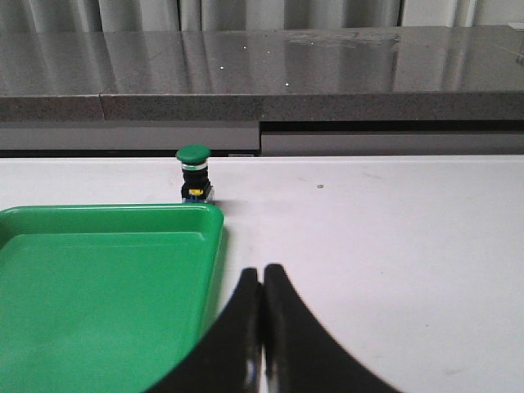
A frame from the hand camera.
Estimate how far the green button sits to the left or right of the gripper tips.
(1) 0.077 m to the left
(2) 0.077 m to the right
(1)
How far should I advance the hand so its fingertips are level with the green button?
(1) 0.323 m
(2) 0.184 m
(1)
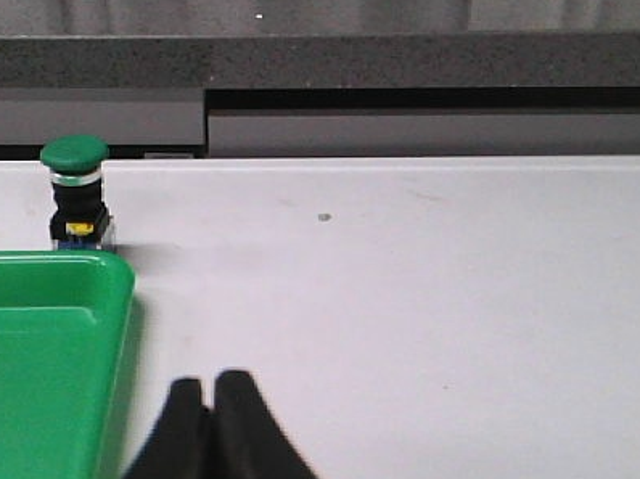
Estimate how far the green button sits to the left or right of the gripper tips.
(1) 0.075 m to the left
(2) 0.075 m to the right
(1)
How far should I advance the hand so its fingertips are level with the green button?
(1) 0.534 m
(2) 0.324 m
(2)
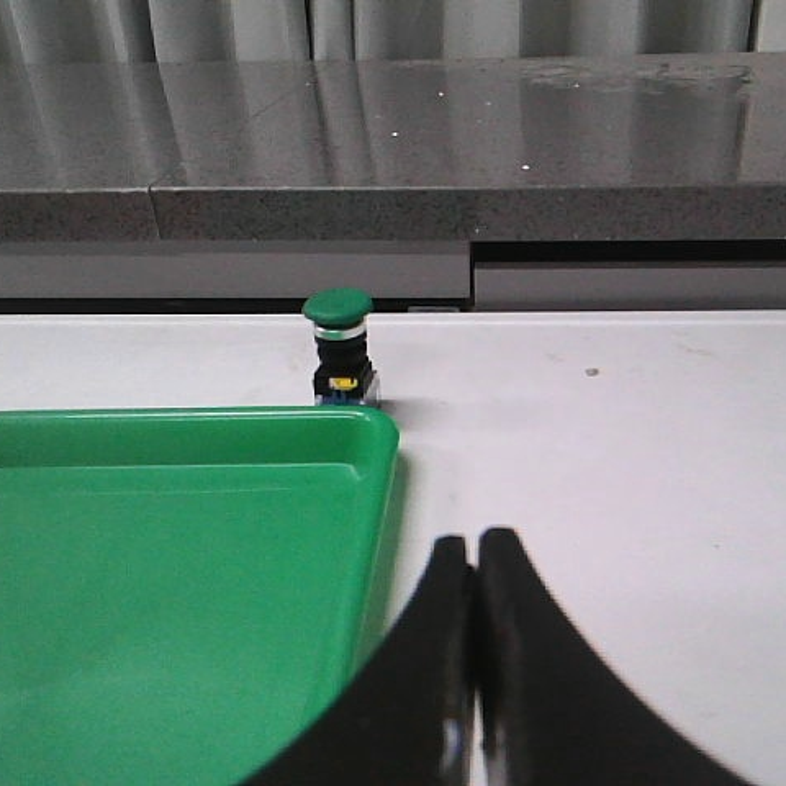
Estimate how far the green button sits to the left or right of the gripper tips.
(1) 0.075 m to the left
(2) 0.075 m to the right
(1)
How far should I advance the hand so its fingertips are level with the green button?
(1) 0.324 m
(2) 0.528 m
(1)
